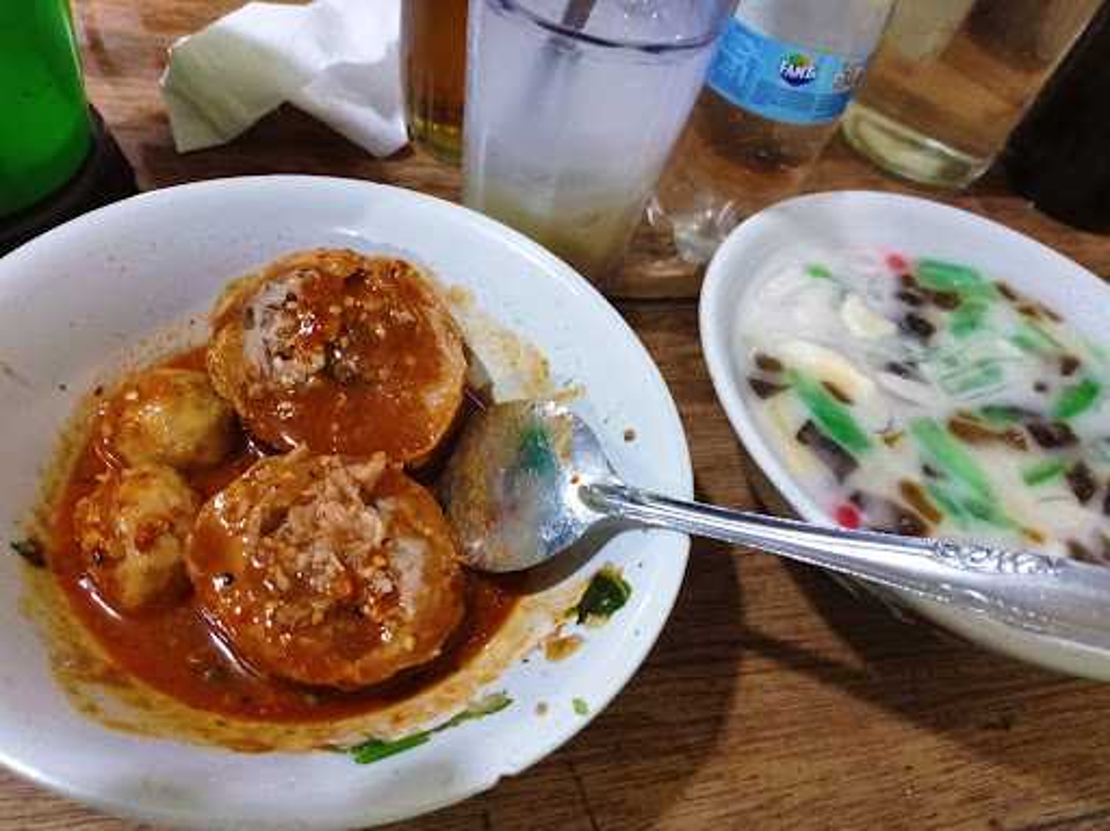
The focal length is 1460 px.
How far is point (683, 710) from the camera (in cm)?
46.6
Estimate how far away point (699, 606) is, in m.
0.492
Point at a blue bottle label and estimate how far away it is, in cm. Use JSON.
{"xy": [783, 77], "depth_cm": 53.9}
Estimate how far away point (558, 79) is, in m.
0.517
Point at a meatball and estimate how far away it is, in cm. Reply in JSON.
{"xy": [328, 569], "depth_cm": 43.9}
